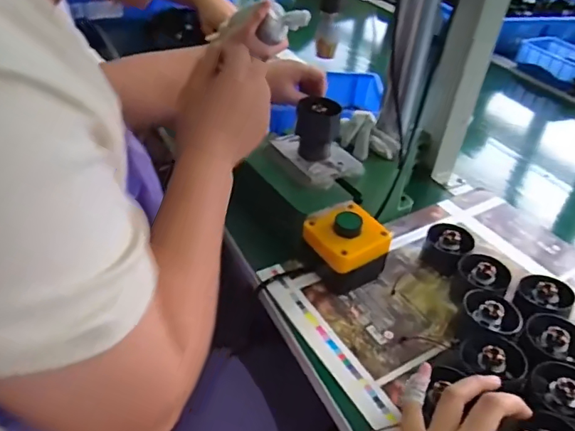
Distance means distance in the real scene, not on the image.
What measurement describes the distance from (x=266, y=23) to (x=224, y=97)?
0.438m

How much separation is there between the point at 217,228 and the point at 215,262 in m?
0.030

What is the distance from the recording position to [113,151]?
0.294m

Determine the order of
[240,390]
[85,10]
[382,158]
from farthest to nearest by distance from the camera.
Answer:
[85,10]
[382,158]
[240,390]

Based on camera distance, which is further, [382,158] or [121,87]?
[121,87]

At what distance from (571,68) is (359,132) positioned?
23.48 inches

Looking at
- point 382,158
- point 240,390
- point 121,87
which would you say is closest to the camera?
point 240,390

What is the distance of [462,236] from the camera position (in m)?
0.511

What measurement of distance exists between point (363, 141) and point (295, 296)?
220 millimetres

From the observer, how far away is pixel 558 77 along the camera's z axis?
3.109 ft

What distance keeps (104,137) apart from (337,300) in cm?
28.6

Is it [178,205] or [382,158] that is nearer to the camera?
[178,205]

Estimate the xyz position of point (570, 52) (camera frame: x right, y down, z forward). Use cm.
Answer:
(58.3, -33.5, 100.3)

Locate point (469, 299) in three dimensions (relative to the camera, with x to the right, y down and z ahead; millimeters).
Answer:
(166, 77, 446)

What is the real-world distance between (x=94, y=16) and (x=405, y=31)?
30.32 inches

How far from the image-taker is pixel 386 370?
42.7cm

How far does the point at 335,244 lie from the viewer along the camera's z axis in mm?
478

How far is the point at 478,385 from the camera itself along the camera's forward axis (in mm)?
344

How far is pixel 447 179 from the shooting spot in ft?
2.175

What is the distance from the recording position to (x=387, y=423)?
15.11 inches

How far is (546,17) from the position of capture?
1.072 m

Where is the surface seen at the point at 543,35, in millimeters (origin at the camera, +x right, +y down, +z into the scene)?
(564, -398, 1073)

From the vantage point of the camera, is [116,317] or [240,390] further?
[240,390]
